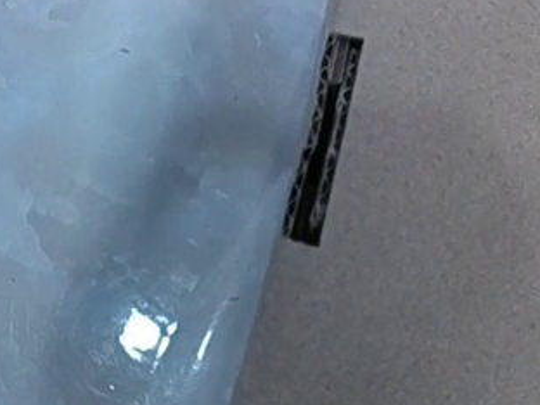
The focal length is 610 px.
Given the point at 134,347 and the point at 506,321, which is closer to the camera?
the point at 506,321

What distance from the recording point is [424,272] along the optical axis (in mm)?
80

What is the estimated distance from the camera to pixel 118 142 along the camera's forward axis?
0.14 metres

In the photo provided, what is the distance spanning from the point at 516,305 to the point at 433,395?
17 mm

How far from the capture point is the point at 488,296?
0.261ft

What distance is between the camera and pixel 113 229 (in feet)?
0.43

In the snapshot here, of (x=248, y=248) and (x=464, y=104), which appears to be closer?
(x=464, y=104)

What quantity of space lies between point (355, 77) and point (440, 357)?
40 mm

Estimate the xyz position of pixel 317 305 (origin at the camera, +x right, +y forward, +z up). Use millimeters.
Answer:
(6, 78, -13)

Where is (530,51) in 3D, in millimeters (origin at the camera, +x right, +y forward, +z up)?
(40, 86, 23)

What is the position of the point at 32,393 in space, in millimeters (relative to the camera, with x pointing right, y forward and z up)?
(-53, 126, -43)

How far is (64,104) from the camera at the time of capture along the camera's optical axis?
137 mm

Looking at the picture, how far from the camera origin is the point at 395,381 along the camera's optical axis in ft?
0.25

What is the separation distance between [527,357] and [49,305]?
100 mm

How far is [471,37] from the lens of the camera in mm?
86

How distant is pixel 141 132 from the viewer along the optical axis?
0.448ft

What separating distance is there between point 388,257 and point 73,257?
7.9cm

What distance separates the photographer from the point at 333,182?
81mm

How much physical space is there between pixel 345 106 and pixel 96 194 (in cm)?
7.2

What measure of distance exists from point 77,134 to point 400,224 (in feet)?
0.28

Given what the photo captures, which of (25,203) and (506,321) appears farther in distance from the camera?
(25,203)
